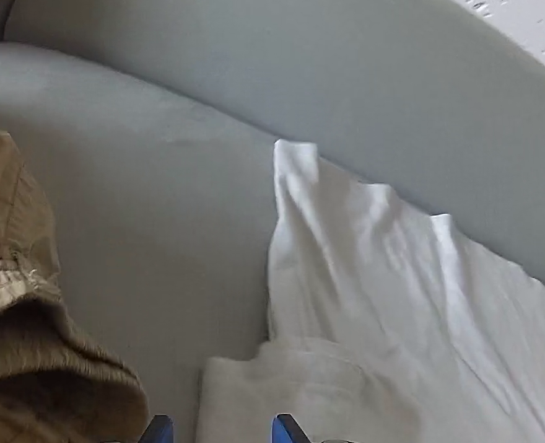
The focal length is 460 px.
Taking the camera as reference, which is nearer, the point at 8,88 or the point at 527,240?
the point at 8,88

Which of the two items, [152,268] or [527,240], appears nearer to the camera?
[152,268]

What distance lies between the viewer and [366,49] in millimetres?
515

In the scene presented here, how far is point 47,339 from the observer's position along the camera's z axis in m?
0.148

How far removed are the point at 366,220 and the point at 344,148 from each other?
133 millimetres

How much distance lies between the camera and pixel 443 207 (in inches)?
21.06

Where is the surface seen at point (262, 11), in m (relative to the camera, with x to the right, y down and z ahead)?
(-0.007, -0.256, 0.517)

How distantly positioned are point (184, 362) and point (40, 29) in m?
0.534

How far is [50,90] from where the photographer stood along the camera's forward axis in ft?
1.358

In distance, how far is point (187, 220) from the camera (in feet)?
1.095

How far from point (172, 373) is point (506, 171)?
18.77 inches

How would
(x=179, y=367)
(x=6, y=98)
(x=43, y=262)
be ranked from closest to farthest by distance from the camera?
(x=43, y=262) → (x=179, y=367) → (x=6, y=98)

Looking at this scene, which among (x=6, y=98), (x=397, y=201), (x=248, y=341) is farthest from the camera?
(x=397, y=201)

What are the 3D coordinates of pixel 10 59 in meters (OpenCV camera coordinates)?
(-0.291, -0.202, 0.448)

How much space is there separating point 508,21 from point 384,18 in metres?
0.221

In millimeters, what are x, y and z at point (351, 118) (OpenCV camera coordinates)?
(93, -123, 529)

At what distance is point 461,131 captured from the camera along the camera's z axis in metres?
0.520

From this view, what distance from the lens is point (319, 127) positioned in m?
0.534

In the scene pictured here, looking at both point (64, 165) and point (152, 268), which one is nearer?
point (152, 268)

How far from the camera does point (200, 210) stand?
348 mm

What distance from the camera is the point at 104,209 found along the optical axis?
30.9 centimetres

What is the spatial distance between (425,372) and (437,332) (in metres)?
0.051

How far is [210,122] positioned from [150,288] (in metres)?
0.245
